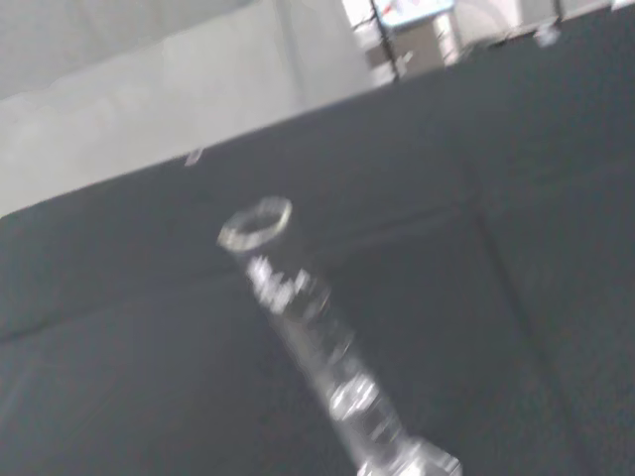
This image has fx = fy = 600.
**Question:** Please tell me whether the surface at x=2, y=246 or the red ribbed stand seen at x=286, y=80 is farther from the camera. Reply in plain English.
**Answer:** I'd need a view that shows the red ribbed stand, and this one doesn't.

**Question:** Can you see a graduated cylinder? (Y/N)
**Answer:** Y

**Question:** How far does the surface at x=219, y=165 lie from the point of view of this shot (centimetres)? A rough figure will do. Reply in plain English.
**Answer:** In this image, the depth of the surface at x=219, y=165 is roughly 81 centimetres.

